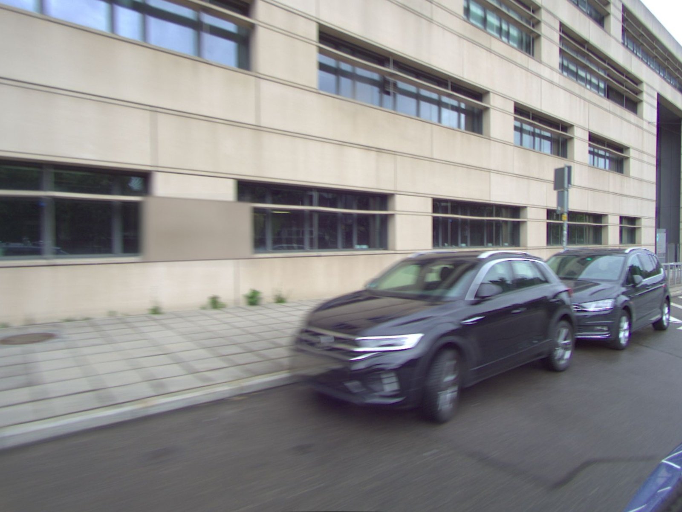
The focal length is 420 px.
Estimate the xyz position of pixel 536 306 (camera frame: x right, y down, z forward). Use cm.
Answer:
(228, 57, 497)

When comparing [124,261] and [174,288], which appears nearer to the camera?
[124,261]

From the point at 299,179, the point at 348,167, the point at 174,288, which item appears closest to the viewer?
the point at 174,288

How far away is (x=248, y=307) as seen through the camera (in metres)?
9.79

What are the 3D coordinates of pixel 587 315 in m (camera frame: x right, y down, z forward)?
(3.81, 0.88, 6.61)

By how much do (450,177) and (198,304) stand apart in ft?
31.8

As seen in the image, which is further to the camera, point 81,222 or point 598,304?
point 81,222

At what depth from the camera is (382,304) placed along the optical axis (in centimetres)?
448

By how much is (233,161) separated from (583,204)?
19382mm

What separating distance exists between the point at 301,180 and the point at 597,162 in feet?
69.1

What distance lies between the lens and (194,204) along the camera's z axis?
915cm

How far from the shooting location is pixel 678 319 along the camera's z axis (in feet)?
32.3

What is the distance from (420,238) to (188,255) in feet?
25.2

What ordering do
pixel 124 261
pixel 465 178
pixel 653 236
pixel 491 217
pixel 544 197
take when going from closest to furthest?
pixel 124 261
pixel 465 178
pixel 491 217
pixel 544 197
pixel 653 236

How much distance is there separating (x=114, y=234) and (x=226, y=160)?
282cm

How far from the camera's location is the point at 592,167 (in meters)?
22.7

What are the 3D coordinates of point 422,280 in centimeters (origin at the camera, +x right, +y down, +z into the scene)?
(118, 35, 616)

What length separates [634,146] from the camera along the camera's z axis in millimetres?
26733

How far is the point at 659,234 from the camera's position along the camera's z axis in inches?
1188

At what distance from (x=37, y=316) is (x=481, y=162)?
47.4ft

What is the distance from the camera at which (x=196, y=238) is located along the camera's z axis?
922 cm

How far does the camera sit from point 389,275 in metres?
5.52

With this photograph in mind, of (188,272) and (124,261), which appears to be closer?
(124,261)
